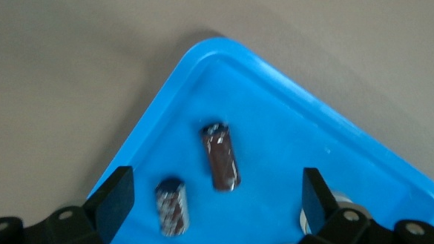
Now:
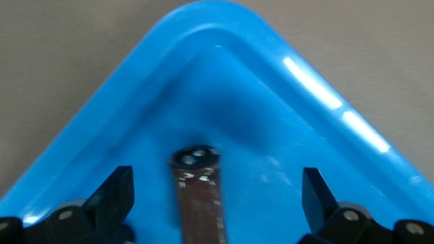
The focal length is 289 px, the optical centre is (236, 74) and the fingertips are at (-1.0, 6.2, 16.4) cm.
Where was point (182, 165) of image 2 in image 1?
[207, 134]
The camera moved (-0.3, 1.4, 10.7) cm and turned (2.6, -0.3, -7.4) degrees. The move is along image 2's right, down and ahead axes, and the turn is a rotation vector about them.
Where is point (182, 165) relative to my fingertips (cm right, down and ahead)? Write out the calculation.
Match in image 1: (207, 134)
Lens distortion: small
Corrected for the turn = (207, 134) rotated by (-2.6, 0.3, 7.4) degrees = (200, 144)
Shift in y = 144 - 165 = -21 px
Pixels from centre = 144 - 74 = 70 px
Depth = (focal length * move down - pixels from centre * move ahead) / shift = (289 * 1.4 - 70 * 10.7) / (-21) = (404.6 - 749) / (-21) = -344.4 / (-21) = 16.4 cm
Right of the camera = (x - centre x) * depth / focal length = (182 - 236) * 16.4 / 289 = -3.1 cm
Down from the camera = (y - centre y) * depth / focal length = (165 - 74) * 16.4 / 289 = 5.2 cm
From the fingertips = (right, down, depth) - fingertips = (-3.1, 5.2, 16.4) - (-1.0, 6.2, 16.4) = (-2.1, -1.0, 0.0) cm
Between the fingers? maybe
